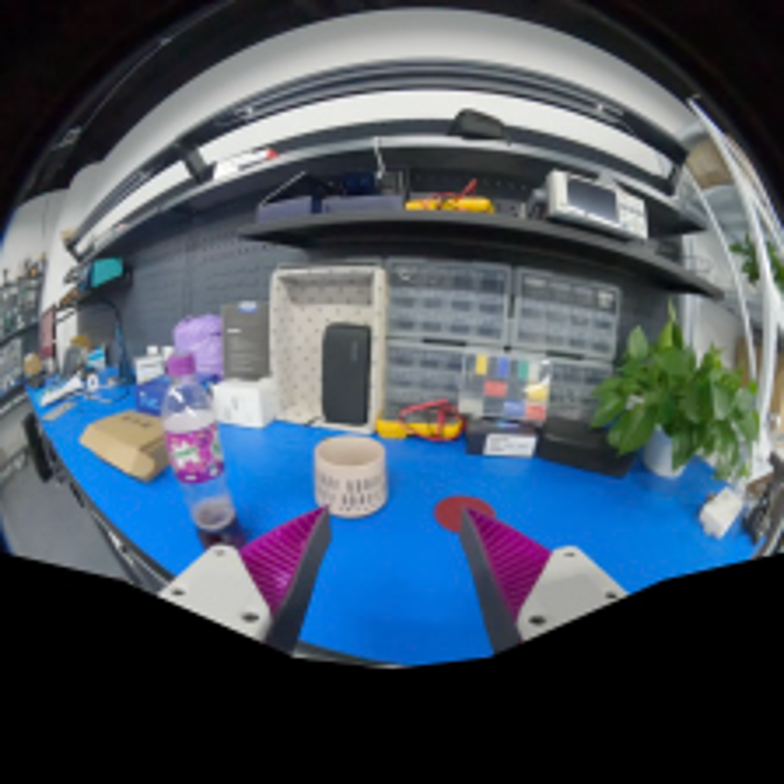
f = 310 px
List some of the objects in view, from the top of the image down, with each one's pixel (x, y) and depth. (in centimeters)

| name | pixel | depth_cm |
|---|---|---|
| clear plastic organizer | [467, 302] | 63.1 |
| beige fabric storage box | [302, 302] | 68.4 |
| clear plastic organizer | [551, 313] | 59.7 |
| purple plastic bag | [201, 337] | 70.2 |
| black power bank | [344, 348] | 61.1 |
| white small box | [145, 369] | 85.3 |
| clear plastic organizer | [414, 372] | 69.7 |
| clear plastic organizer | [516, 386] | 60.6 |
| clear plastic organizer | [572, 386] | 63.3 |
| white small box | [236, 400] | 63.7 |
| plastic drink bottle | [194, 446] | 23.4 |
| beige ceramic cup | [351, 481] | 36.2 |
| red round coaster | [449, 512] | 40.2 |

